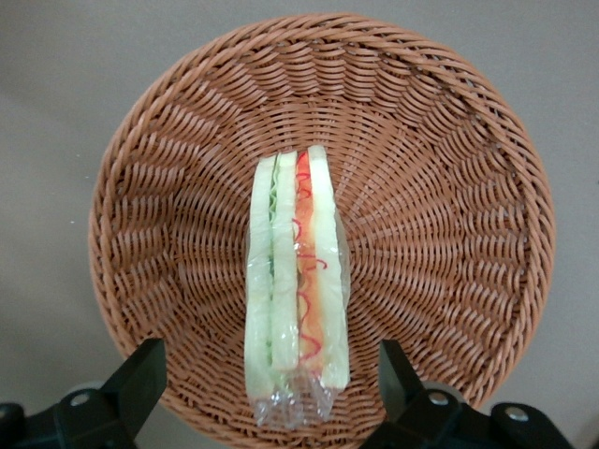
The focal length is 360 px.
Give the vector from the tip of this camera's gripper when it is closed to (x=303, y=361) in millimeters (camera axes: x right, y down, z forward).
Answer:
(13, 8, 2)

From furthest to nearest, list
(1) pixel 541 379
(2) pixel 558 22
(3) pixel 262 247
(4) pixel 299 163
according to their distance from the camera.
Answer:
(1) pixel 541 379 → (2) pixel 558 22 → (4) pixel 299 163 → (3) pixel 262 247

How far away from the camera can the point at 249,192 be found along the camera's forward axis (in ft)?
0.847

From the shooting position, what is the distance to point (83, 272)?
0.295 meters

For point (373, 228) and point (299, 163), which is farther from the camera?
point (373, 228)

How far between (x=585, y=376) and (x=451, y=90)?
26.2 cm

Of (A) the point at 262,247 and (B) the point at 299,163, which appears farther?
(B) the point at 299,163

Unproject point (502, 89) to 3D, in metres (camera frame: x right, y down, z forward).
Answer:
(0.144, -0.101, 0.260)

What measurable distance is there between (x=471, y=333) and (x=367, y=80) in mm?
187

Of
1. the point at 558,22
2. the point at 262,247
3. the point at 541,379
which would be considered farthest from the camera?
the point at 541,379

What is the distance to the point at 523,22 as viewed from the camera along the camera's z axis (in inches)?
9.92

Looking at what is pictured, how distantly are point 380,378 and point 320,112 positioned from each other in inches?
7.07

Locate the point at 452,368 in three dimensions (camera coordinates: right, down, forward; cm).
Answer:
(10.6, 9.8, 25.5)

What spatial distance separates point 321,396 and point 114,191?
17.3cm

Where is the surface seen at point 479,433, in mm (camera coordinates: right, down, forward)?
(48, 55, 97)

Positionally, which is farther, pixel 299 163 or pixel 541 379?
pixel 541 379

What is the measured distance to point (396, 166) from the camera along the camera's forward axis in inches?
10.10

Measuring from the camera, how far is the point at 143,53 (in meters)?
0.264

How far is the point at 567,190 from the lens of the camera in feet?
0.888

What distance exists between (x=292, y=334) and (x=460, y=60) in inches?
6.91

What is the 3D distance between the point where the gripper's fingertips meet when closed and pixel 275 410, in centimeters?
3.0

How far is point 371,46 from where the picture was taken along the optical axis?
20.6 cm

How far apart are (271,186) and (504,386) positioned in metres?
0.257

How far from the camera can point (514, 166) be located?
0.211m

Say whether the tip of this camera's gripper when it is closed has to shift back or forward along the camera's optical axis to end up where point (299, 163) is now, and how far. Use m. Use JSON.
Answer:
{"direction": "forward", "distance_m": 0.061}

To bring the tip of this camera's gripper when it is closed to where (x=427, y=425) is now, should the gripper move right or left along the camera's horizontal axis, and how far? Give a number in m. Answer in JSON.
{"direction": "right", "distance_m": 0.044}

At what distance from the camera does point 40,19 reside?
262mm
